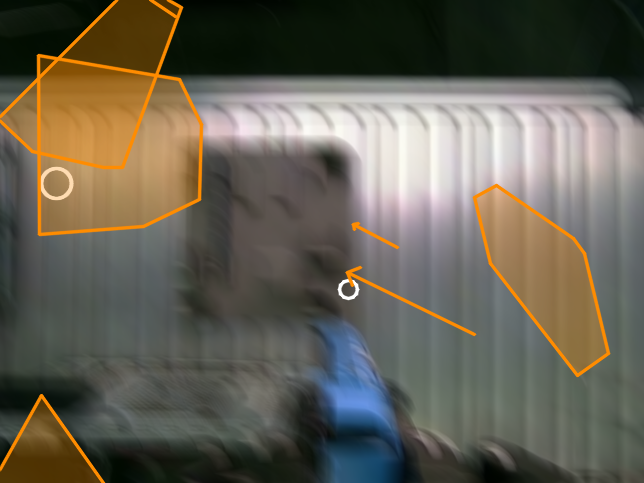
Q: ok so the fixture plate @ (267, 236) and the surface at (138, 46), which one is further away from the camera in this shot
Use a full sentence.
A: Checking the fixture plate @ (267, 236) against the surface at (138, 46), the farther from the camera turns out to be the surface at (138, 46).
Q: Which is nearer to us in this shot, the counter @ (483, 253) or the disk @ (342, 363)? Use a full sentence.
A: Checking the counter @ (483, 253) against the disk @ (342, 363), the one with less depth is the disk.
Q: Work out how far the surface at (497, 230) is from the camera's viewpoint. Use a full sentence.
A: From the viewpoint of this photo, the surface at (497, 230) is 0.491 m away.
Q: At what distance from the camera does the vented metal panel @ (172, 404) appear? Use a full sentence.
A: The distance from the camera to the vented metal panel @ (172, 404) comes out to 0.362 m.
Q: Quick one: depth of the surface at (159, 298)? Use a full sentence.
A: The camera depth at the surface at (159, 298) is 0.488 m.
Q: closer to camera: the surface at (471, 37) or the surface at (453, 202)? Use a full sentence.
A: Between the surface at (471, 37) and the surface at (453, 202), the one more in the foreground is the surface at (453, 202).
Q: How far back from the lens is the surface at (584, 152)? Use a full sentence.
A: The surface at (584, 152) has a depth from the camera of 0.493 m.
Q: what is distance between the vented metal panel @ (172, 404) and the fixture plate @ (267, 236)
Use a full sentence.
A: The real-world distance between the vented metal panel @ (172, 404) and the fixture plate @ (267, 236) is approximately 0.208 m.
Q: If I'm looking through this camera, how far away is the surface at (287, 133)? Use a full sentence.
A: The surface at (287, 133) sits 0.493 m from the camera.
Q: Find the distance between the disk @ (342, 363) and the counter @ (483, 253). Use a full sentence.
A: The segment joining the disk @ (342, 363) and the counter @ (483, 253) has a length of 0.369 m.
